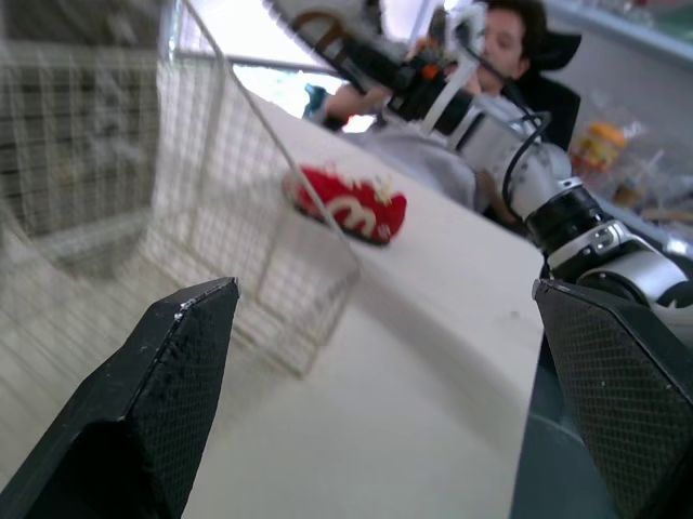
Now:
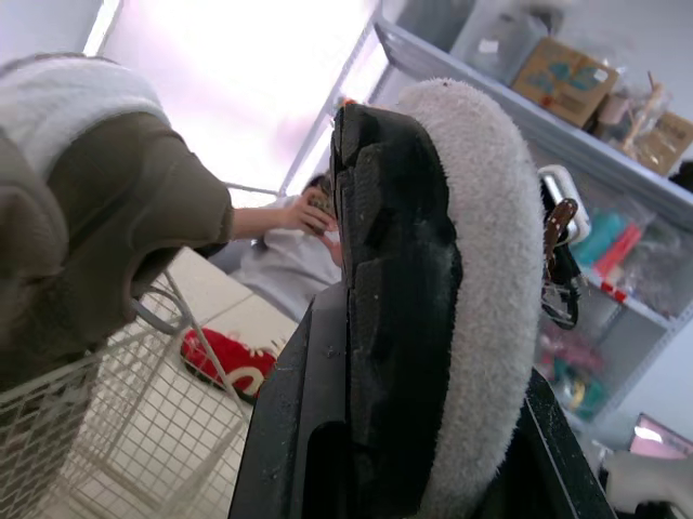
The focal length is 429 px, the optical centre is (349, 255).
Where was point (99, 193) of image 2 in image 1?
out of view
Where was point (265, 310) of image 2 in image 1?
[376, 166]
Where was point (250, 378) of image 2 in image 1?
[348, 209]
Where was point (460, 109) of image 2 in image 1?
moved
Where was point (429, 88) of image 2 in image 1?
out of view
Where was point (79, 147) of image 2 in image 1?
out of view
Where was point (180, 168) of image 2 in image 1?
out of view
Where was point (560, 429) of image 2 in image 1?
on the gripper
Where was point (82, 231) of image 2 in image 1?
out of view
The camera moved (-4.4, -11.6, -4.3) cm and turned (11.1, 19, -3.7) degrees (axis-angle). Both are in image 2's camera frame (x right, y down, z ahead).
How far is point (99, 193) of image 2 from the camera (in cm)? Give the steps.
Same point in image 1: out of view, so can't triangulate
Estimated depth ≈ 18.0 cm
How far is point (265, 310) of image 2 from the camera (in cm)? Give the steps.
Same point in image 1: (376, 166)
Lens distortion: small
With the camera's turn undone = (376, 166) rotated by (-11.1, -19, 3.7) degrees = (235, 247)
Shift in y = 247 - 310 = -63 px
Pixels from centre = 247 - 255 = -8 px
Depth = (focal length × move down - pixels from centre × move ahead) / shift = (429 × (-11.6) - (-8) × (-4.3)) / (-63) = (-4976.4 - 34.4) / (-63) = -5010.8 / (-63) = 79.5 cm
